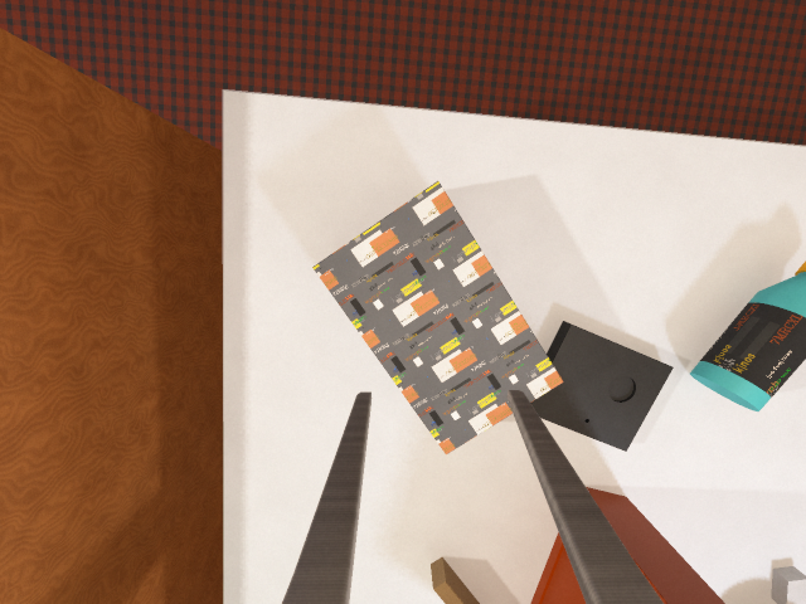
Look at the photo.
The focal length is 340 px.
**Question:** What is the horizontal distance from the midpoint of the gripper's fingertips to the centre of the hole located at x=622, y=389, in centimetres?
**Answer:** 22.0

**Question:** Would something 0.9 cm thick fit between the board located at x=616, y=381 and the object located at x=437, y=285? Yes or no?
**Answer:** No.

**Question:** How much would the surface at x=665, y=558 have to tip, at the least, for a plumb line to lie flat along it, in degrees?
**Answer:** 0

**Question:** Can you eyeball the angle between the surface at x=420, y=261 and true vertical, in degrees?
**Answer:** 90

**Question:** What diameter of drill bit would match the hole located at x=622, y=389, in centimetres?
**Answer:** 2.8

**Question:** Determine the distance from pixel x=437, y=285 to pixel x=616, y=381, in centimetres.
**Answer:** 21.4

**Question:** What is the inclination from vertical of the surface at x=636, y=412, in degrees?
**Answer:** 90

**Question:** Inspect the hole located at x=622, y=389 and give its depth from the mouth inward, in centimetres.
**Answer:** 0.3

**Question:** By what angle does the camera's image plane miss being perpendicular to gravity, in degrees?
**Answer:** 9

